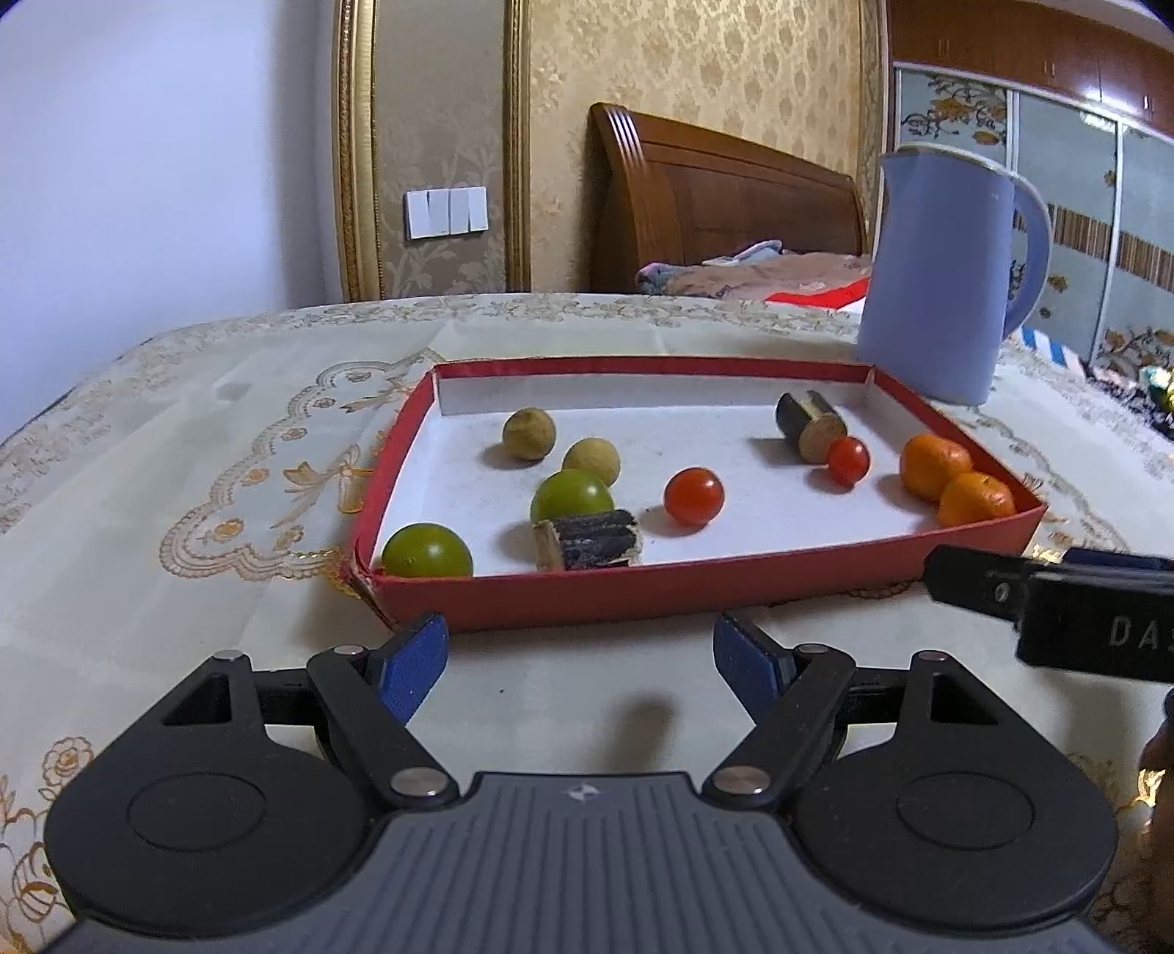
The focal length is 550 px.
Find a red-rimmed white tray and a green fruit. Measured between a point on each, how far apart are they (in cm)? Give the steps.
Red-rimmed white tray: pixel (789, 534), depth ≈ 24.6 cm
Green fruit: pixel (417, 548), depth ≈ 18.6 cm
Difference across the image ≈ 15.5 cm
Depth difference = 24.6 - 18.6 = 6.0 cm
Total distance = sqrt(difference across the image^2 + depth difference^2) = sqrt(15.5^2 + 6.0^2) = 16.6 cm
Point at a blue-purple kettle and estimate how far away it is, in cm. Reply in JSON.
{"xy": [935, 323], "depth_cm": 39.8}
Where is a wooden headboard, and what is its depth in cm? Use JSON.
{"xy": [690, 194], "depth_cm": 129.1}
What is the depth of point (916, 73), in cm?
220.3
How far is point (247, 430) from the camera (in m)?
0.33
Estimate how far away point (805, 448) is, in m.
0.29
